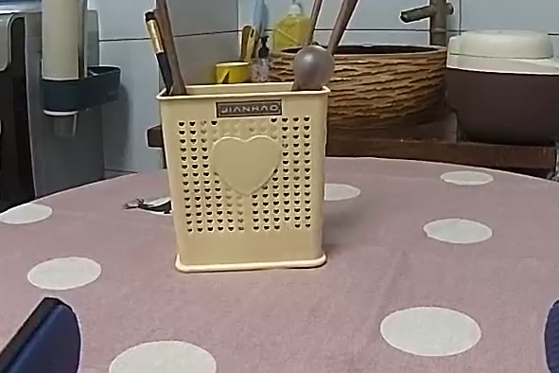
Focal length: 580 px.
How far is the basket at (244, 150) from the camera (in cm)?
48.6
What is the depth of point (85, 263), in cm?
50.5
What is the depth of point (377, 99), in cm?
106.8
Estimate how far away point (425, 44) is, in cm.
142.5
